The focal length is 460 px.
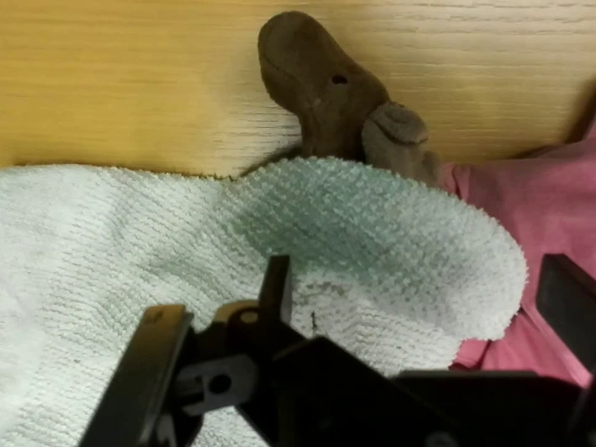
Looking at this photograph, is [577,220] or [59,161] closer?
[577,220]

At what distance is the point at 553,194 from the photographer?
0.615 ft

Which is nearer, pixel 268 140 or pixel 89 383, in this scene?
pixel 268 140

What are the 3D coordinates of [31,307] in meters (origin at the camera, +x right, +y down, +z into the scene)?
(-0.154, 0.049, 0.279)

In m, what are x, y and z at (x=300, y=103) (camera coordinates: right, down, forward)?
(0.002, -0.054, 0.205)

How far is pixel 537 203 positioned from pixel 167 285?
0.190m

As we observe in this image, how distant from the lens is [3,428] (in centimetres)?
30.5

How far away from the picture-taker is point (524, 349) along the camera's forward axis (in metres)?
0.237

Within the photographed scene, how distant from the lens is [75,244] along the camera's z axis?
0.897 ft

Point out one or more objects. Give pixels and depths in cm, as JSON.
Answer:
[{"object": "moose", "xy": [311, 81], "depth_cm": 20.0}, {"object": "pale towel", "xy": [95, 267], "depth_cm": 27.9}, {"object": "table", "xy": [126, 81], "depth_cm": 25.1}]

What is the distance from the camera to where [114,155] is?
26.1cm

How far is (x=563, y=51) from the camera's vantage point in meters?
0.233

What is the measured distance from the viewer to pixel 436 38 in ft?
0.771

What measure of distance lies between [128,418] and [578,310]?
0.380ft

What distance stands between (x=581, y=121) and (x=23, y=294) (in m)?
0.329

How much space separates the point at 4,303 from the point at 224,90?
0.598ft

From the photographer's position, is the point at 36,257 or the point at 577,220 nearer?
the point at 577,220

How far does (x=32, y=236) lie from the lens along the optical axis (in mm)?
266
